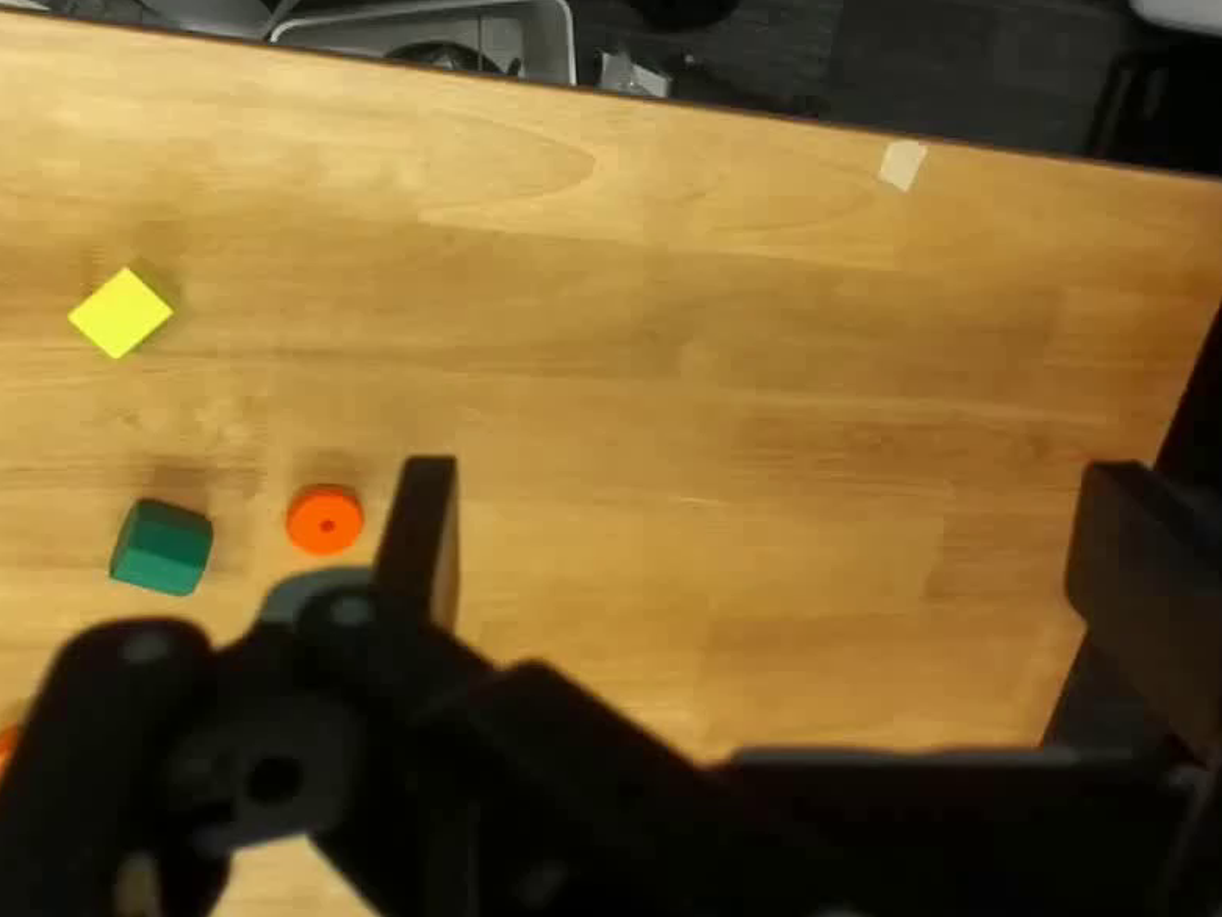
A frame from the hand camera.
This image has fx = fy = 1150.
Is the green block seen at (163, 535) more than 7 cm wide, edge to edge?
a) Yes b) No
b) No

